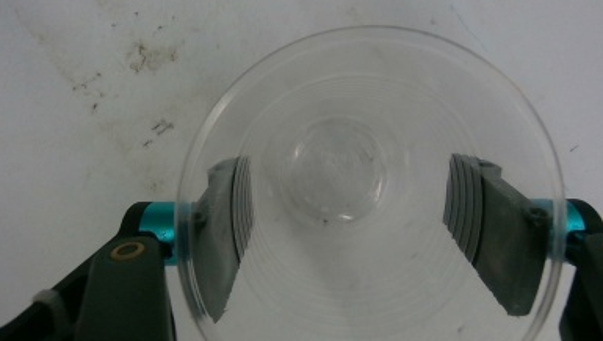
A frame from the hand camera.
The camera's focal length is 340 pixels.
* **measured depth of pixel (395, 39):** 143 mm
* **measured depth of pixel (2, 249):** 155 mm
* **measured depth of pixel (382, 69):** 142 mm
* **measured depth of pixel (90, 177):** 153 mm
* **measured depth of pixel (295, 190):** 146 mm
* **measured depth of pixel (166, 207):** 86 mm
